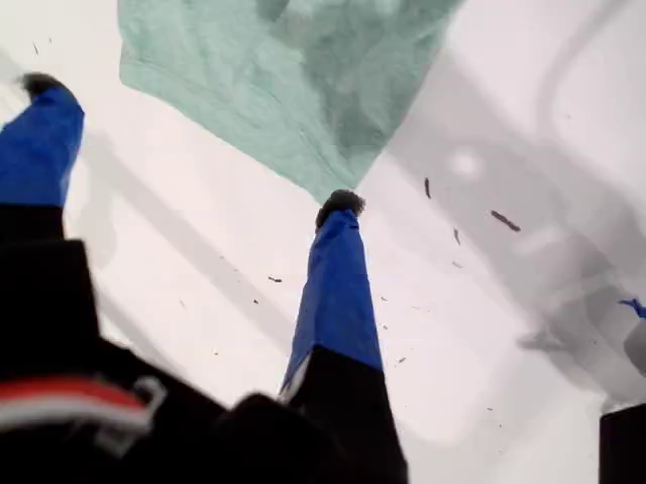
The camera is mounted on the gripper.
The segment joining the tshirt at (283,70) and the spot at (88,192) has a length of 8.7 inches.
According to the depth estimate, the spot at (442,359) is 11.3 inches from the camera.
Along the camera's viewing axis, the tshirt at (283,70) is 10.0 inches out.
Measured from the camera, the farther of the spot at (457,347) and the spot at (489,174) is the spot at (457,347).
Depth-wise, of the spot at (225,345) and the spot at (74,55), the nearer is the spot at (74,55).
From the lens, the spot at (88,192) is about 15.5 inches away.
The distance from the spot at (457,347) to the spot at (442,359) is 0.6 inches.
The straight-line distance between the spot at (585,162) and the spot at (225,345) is 11.3 inches.
